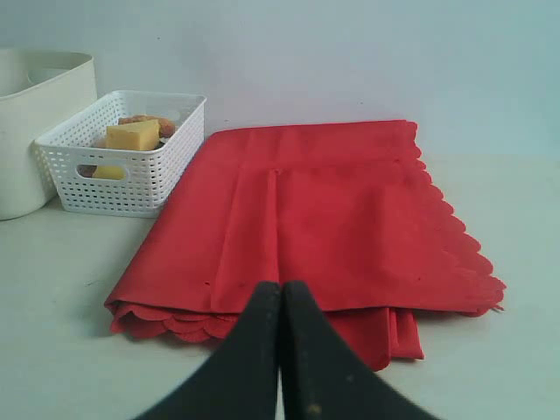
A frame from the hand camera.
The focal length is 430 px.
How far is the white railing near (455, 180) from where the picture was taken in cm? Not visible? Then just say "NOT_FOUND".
NOT_FOUND
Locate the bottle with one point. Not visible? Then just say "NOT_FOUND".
NOT_FOUND
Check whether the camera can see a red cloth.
yes
